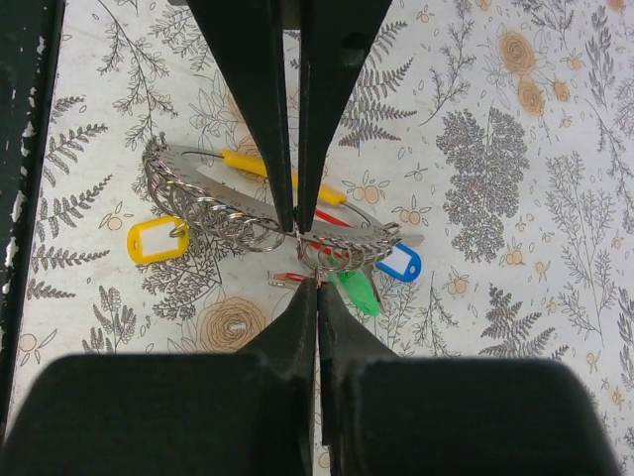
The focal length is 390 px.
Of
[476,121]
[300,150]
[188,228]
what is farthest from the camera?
[476,121]

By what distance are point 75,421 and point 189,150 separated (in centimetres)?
22.0

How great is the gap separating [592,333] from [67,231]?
0.387 m

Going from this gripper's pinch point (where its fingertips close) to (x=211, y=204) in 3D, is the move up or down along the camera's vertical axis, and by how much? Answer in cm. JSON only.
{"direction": "up", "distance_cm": 3.4}

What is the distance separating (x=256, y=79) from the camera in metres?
0.102

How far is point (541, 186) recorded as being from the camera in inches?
12.60

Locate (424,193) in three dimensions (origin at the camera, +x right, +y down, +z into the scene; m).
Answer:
(0.075, -0.035, 0.282)

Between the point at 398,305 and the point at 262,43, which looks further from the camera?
the point at 398,305

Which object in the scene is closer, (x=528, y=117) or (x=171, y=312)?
(x=171, y=312)

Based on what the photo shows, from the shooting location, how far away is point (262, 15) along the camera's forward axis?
0.285 feet

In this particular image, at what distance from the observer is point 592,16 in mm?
370

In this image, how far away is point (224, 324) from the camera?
0.226 metres

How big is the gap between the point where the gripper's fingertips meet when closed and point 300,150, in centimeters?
5.4

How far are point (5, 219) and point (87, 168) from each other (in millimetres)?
47

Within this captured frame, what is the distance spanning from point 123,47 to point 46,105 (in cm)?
5.5

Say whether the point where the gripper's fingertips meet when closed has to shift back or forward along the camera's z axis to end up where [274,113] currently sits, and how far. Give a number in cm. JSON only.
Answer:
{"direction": "back", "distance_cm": 3.7}

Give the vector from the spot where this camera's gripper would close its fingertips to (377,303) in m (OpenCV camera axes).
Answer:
(0.039, 0.022, 0.108)

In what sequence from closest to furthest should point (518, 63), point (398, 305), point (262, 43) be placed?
1. point (262, 43)
2. point (398, 305)
3. point (518, 63)

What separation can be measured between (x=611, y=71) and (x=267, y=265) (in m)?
0.382

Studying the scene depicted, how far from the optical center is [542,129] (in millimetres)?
329

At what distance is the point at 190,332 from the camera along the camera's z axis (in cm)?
22.0

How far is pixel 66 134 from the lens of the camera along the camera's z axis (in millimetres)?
212

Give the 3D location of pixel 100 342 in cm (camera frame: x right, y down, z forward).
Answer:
(-11.7, 5.3, 20.5)

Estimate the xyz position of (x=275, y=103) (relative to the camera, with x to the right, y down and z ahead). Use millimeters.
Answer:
(-13, -39, 109)

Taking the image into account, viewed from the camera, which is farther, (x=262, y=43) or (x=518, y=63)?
(x=518, y=63)

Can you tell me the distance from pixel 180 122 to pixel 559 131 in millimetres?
311

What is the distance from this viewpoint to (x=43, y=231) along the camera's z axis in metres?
0.202
